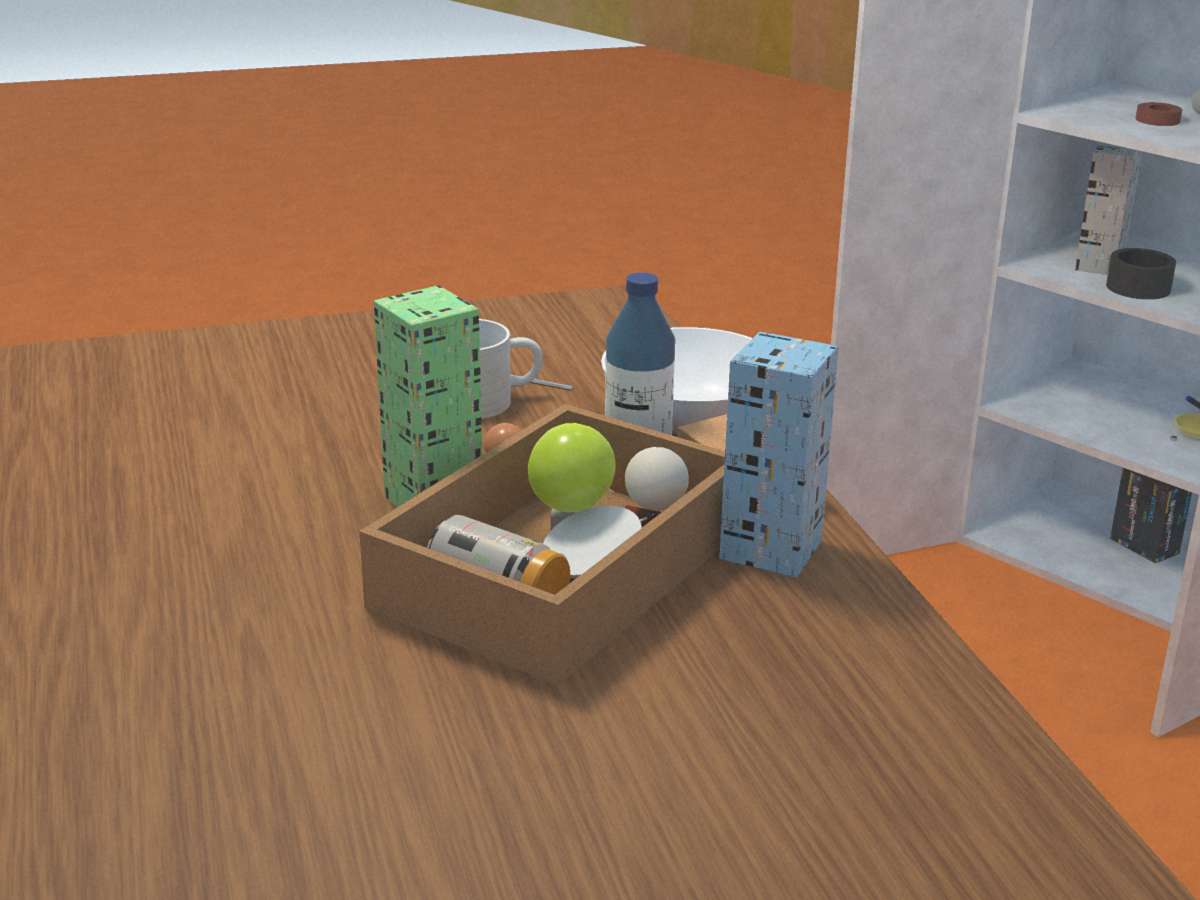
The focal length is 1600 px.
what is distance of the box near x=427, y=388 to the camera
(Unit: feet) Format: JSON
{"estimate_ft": 4.7}
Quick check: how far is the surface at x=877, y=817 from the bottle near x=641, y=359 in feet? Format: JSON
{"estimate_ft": 1.8}
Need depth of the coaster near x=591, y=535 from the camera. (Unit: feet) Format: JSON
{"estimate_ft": 4.6}
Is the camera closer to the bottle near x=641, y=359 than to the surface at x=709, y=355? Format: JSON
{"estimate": true}
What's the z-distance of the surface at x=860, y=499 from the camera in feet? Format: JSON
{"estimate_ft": 8.7}
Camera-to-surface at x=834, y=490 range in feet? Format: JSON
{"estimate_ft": 8.6}
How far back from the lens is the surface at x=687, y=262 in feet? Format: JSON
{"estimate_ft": 13.1}
